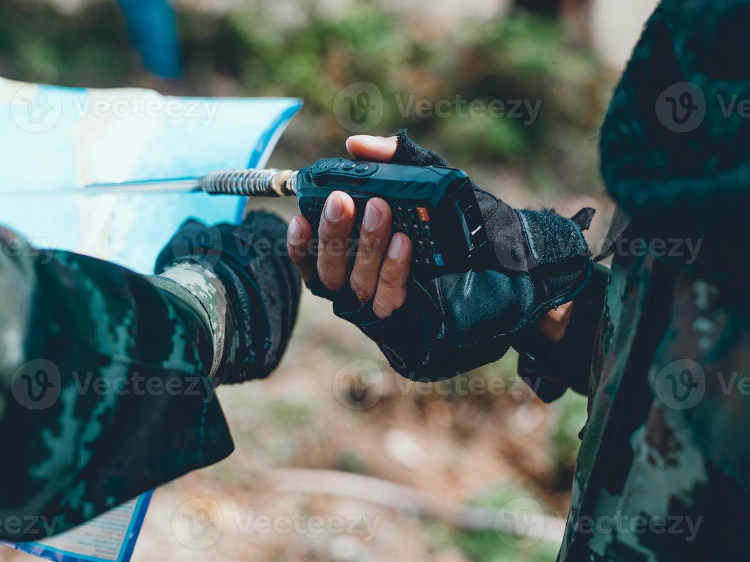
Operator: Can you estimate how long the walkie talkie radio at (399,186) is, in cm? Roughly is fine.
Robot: 25
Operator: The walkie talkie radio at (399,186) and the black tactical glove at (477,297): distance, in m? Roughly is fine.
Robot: 0.09
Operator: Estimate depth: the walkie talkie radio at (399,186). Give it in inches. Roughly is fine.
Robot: 20
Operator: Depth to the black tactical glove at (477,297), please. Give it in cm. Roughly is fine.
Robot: 53
